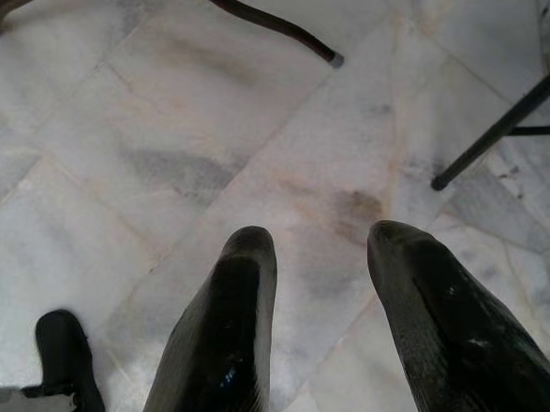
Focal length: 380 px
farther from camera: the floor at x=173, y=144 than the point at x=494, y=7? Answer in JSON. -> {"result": false}
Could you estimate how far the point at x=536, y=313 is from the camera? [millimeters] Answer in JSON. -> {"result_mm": 667}
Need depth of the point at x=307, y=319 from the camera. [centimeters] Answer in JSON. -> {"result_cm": 64.5}
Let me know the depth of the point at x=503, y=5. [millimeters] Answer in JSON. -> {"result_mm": 791}
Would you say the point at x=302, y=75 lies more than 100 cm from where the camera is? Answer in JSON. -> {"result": false}
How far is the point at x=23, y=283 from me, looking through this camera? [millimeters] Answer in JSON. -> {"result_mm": 634}
